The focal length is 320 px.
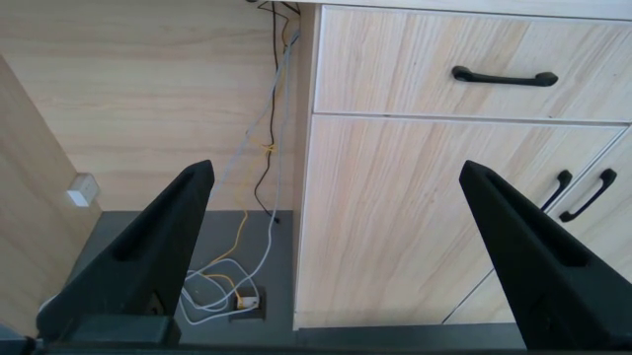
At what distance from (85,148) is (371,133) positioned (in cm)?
101.0

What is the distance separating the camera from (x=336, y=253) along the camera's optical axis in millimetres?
670

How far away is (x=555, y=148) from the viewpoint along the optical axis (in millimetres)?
481

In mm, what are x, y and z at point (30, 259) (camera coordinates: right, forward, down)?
(-789, 929, 181)

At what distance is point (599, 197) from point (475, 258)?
0.235 meters

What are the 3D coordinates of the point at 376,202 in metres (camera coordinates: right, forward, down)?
(0.096, 0.553, 0.018)

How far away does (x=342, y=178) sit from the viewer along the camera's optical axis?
506 mm

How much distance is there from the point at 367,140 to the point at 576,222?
1.492 feet

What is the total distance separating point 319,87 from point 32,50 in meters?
0.865

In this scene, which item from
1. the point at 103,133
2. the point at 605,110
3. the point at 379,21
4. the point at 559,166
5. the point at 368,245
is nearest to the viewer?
the point at 379,21

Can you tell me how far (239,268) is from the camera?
1.143 metres

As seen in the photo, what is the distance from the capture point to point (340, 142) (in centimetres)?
45.2

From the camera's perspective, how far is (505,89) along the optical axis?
403mm

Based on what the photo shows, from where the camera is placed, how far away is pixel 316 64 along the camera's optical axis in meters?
0.372

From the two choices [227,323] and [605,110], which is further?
[227,323]

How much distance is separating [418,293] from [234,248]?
0.653m

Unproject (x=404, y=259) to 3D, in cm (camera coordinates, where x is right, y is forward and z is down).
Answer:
(17.6, 69.3, 13.9)

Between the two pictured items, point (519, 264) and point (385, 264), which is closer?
point (519, 264)

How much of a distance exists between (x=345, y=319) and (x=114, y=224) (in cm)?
89.5

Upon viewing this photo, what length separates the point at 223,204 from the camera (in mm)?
1263

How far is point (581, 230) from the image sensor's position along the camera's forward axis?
64.1 cm

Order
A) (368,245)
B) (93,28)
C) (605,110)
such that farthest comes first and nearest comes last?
(93,28) > (368,245) > (605,110)

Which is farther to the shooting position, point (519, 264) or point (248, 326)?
point (248, 326)
